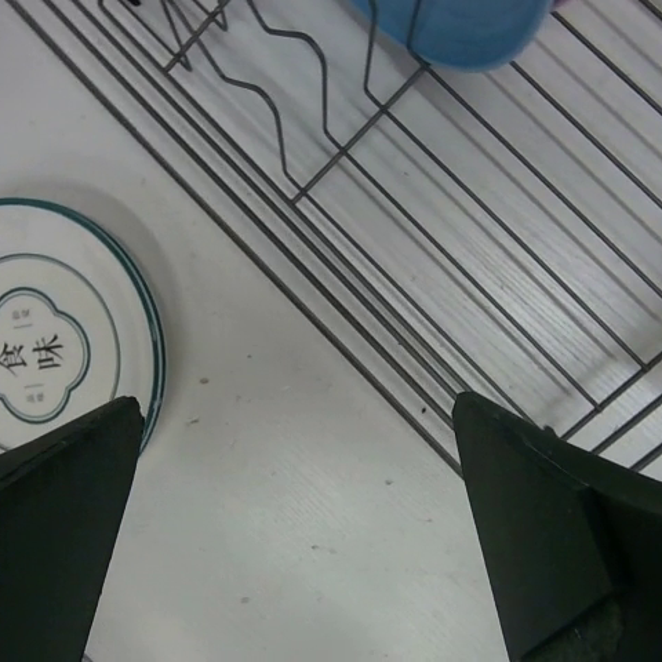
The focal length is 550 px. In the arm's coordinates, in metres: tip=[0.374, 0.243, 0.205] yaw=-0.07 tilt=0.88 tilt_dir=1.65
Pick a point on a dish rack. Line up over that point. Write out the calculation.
Dish rack: at (526, 233)
Where the gripper would land: (360, 364)
Gap right in the picture ≈ 0.092 m
Gap up in the picture ≈ 0.073 m
Picture right, in the arm's axes = (cos(yaw), sin(yaw)) = (cos(-0.07), sin(-0.07)) = (0.998, -0.070)
Picture up, in the arm's axes = (-sin(yaw), cos(yaw)) = (0.070, 0.998)
Move = gap right × picture right + gap up × picture up = 0.092 × (0.998, -0.070) + 0.073 × (0.070, 0.998) = (0.097, 0.066) m
Goal = tip + move = (0.374, 0.243) + (0.097, 0.066) = (0.471, 0.309) m
Distance to move = √(0.097² + 0.066²) = 0.117 m
Already lined up (within 0.02 m)? 0.117 ≥ 0.02, so no
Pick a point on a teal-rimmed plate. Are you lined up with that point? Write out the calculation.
Teal-rimmed plate: at (19, 324)
Where the gripper would land: (360, 364)
Gap right in the picture ≈ -0.221 m
Gap up in the picture ≈ 0.026 m
Picture right, in the arm's axes = (cos(yaw), sin(yaw)) = (cos(-0.07), sin(-0.07)) = (0.998, -0.070)
Picture up, in the arm's axes = (-sin(yaw), cos(yaw)) = (0.070, 0.998)
Move = gap right × picture right + gap up × picture up = -0.221 × (0.998, -0.070) + 0.026 × (0.070, 0.998) = (-0.219, 0.041) m
Goal = tip + move = (0.374, 0.243) + (-0.219, 0.041) = (0.155, 0.284) m
Distance to move = √((-0.219)² + 0.041²) = 0.223 m
Lined up (within 0.02 m)? 0.223 ≥ 0.02, so no
